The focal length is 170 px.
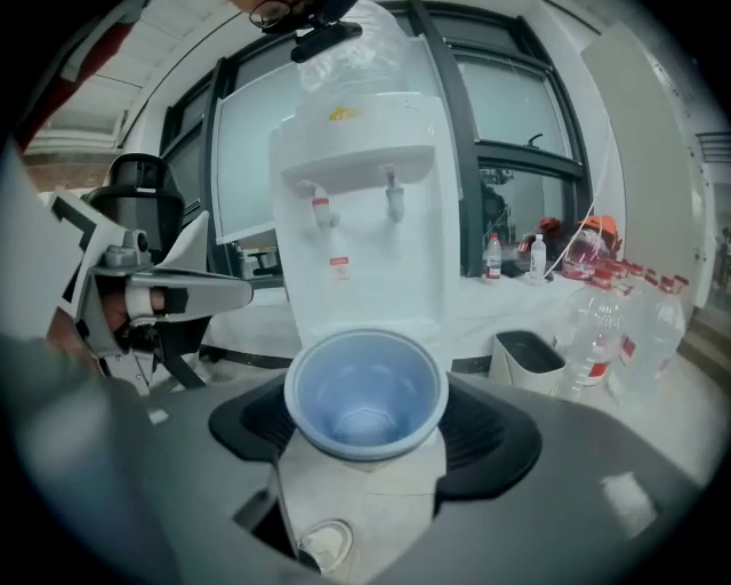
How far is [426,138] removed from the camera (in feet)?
0.673

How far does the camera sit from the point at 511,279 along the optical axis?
29.18 inches

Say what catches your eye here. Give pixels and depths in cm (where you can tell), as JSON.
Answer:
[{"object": "white water dispenser", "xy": [366, 217]}, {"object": "red tap", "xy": [320, 210], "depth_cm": 24.2}, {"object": "empty cup", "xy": [366, 394]}, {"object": "black bin", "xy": [528, 357]}]

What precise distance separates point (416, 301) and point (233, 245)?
1422 millimetres

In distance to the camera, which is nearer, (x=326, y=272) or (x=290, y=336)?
(x=326, y=272)

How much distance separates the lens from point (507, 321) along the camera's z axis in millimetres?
588

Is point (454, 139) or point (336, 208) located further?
point (454, 139)

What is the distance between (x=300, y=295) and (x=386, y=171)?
0.256 metres

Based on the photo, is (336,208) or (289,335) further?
(289,335)

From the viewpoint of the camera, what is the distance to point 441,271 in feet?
0.874

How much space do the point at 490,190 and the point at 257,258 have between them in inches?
69.06

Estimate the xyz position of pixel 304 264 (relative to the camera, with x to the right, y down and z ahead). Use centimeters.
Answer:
(-11.2, -3.8, 30.1)

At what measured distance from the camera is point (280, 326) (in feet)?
2.494

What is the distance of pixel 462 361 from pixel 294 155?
2.951 feet

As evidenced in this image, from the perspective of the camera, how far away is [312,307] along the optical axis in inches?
12.60

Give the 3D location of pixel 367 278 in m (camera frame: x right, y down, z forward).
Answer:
(0.002, -0.013, 0.307)

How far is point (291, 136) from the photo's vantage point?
222 millimetres

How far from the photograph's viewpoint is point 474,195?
28.60 inches
